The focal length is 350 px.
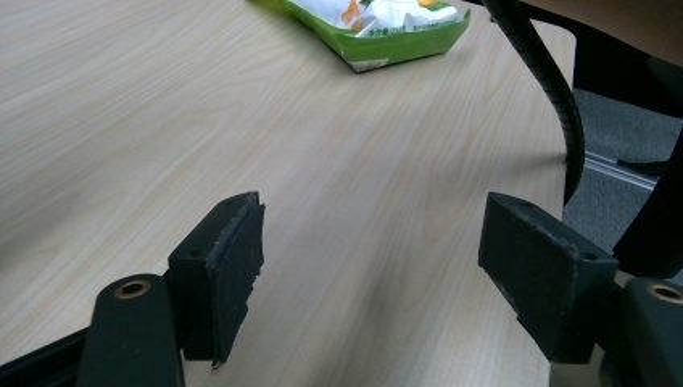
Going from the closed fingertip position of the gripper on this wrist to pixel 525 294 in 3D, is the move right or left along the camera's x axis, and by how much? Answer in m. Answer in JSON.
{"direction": "right", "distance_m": 0.035}

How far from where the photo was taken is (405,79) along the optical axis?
0.979 feet

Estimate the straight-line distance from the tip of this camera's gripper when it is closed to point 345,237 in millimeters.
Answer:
83

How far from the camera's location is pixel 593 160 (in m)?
1.201

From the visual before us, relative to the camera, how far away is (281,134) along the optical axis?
24.3cm

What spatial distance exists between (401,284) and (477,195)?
3.26 inches

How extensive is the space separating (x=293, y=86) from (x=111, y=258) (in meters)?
0.176

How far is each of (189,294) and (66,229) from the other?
16.3 centimetres

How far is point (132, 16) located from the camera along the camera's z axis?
33.1 cm

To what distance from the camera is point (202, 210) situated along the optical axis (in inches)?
7.80

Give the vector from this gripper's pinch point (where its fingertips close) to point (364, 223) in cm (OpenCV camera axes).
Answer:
(0.4, 0.9, 8.8)

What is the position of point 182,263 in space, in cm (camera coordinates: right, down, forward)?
(-3.1, 1.3, 6.7)

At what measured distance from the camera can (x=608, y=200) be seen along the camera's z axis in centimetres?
108.6

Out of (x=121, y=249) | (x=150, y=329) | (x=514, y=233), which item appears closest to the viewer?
(x=150, y=329)

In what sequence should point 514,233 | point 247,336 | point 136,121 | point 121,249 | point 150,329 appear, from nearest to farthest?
1. point 150,329
2. point 514,233
3. point 247,336
4. point 121,249
5. point 136,121

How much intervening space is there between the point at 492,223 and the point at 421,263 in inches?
3.45

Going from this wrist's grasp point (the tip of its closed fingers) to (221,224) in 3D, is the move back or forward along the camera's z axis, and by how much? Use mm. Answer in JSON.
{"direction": "back", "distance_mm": 33}

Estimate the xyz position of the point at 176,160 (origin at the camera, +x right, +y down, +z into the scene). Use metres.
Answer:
(-0.104, -0.021, 0.220)

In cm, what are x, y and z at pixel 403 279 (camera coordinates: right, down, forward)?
(3.2, 4.4, 18.0)

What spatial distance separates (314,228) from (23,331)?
5.41 inches

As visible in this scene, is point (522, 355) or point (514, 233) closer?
point (514, 233)

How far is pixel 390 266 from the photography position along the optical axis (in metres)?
0.185

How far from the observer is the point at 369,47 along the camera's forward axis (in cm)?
27.5

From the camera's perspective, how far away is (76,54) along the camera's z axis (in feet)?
0.939

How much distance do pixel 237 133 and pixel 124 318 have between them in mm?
196

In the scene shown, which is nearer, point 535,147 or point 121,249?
point 121,249
